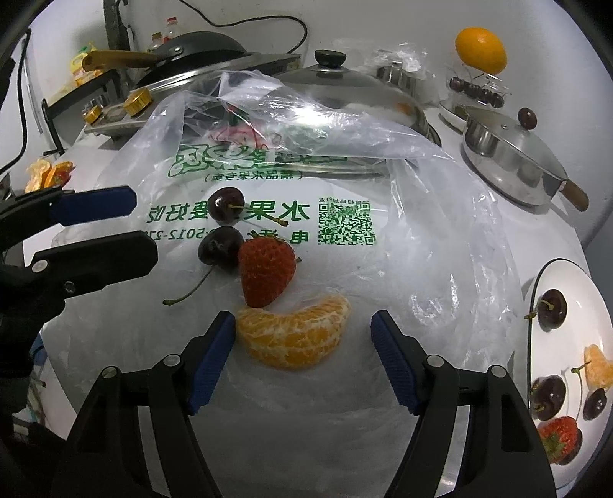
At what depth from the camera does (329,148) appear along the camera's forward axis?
17.0 centimetres

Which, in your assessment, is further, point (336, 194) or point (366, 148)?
point (336, 194)

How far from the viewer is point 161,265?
5.80 inches

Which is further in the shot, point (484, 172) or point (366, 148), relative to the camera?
point (484, 172)

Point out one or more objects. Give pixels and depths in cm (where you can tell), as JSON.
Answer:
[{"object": "stove", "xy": [199, 77]}, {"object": "lidded pan", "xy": [345, 92], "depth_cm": 22.2}, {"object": "table", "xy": [549, 237]}, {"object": "plate", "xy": [567, 284]}, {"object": "small pot", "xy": [513, 161]}, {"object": "whole orange", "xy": [481, 50]}]

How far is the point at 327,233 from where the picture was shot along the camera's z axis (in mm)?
165

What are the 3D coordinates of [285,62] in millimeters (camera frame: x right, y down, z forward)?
(-36, -383, 368)

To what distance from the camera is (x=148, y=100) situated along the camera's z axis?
0.662 ft

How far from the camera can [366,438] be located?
0.083 meters

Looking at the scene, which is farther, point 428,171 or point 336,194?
point 336,194

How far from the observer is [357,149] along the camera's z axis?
6.06 inches

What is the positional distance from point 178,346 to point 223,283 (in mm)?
48

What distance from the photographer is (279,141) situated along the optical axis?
0.189 m

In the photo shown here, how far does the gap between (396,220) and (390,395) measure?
117 mm

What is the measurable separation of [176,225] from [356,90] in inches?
9.34

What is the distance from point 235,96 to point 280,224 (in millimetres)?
132

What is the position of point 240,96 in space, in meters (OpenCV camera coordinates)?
(-0.058, -0.141, 0.178)

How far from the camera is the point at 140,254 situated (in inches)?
2.95
